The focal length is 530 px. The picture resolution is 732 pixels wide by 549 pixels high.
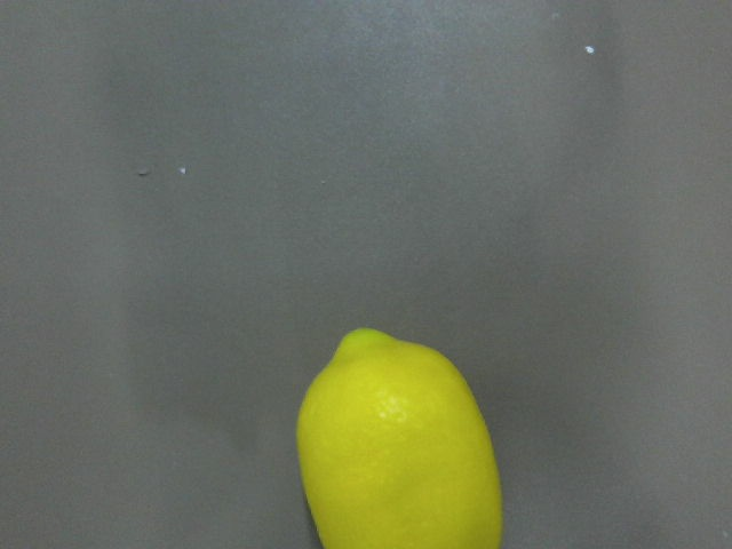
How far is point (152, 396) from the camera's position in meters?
0.209

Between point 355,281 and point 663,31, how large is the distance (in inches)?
6.24

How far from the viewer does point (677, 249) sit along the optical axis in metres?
0.209

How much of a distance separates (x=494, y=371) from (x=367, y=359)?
0.219 feet

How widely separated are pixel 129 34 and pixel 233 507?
0.630ft

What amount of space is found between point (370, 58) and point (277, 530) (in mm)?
190

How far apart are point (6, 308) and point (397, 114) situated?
0.173 m

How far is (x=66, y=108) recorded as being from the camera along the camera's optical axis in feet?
0.690

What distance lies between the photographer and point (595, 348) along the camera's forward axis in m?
0.208

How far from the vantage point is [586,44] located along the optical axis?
210 mm

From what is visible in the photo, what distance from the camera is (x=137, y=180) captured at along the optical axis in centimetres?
21.0

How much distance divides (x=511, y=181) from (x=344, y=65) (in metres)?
0.080

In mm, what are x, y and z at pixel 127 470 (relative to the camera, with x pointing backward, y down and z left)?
(-208, 78, 95)

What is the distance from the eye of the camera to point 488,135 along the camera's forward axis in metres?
0.209

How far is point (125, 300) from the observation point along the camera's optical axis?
0.687 ft

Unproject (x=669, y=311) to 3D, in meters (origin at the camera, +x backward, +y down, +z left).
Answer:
(-0.208, 0.015, -0.119)

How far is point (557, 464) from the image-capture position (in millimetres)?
208

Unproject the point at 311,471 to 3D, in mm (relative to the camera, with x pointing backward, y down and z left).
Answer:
(-159, 60, 17)
